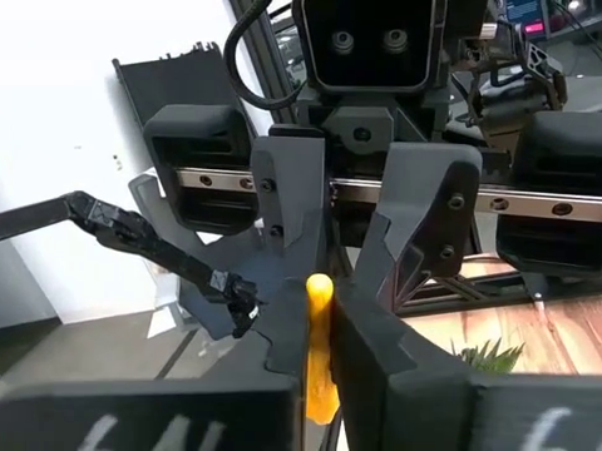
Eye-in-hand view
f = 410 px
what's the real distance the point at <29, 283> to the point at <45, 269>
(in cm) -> around 28cm
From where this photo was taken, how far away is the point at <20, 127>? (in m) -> around 2.81m
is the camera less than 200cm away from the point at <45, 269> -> no
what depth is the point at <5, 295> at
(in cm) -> around 360cm
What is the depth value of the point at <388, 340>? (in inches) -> around 3in
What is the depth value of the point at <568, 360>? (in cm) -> around 57cm
